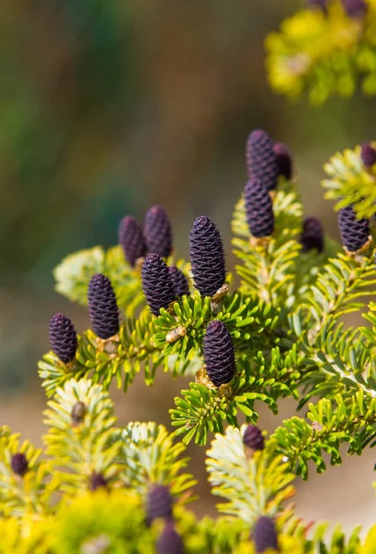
Which is closer: the spot at column 269, row 290, the spot at column 95, row 259? Reply in plain English.
Answer:
In the comparison between the spot at column 269, row 290 and the spot at column 95, row 259, the closer to the camera is the spot at column 269, row 290.
How far from the camera would you say the fir branch at column 271, row 253 is, in cm? Reply in plain English.
Answer:
In this image, the depth of the fir branch at column 271, row 253 is roughly 61.6 centimetres.
The upright cone at column 206, row 257: less than 28 centimetres from camera? (yes/no)
Answer:
No.
